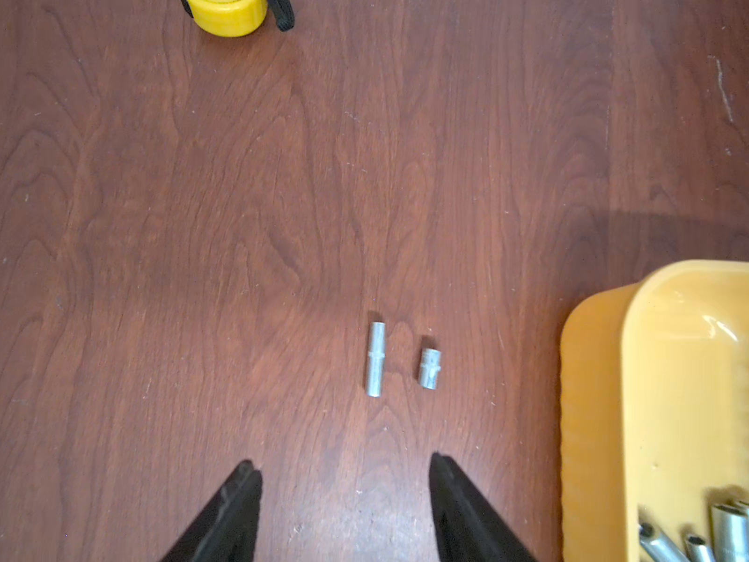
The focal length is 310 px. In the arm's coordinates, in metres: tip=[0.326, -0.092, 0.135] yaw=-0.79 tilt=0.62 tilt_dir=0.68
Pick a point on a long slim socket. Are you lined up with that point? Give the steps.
Long slim socket: at (378, 338)
Where the gripper would land if it went straight down: (338, 388)
Error right in the picture ≈ 0.027 m
Error up in the picture ≈ 0.032 m
Picture right, in the arm's axes = (cos(yaw), sin(yaw)) = (cos(-0.79), sin(-0.79)) = (0.704, -0.710)
Picture up, in the arm's axes = (-sin(yaw), cos(yaw)) = (0.710, 0.704)
Move = error right · picture right + error up · picture up = 0.027 · (0.704, -0.710) + 0.032 · (0.710, 0.704) = (0.042, 0.003) m
Goal = tip + move = (0.326, -0.092) + (0.042, 0.003) = (0.368, -0.089) m
Length of the move = √(0.042² + 0.003²) = 0.042 m
Lined up (within 0.02 m)? 0.042 ≥ 0.02, so no
